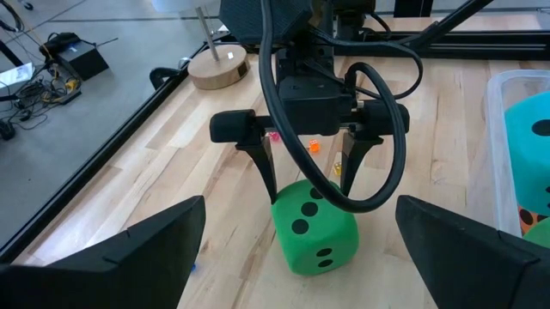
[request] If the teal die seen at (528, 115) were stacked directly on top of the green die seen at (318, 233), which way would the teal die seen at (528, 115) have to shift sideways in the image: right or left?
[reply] left
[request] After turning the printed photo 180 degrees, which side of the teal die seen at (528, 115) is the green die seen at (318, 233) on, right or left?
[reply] right
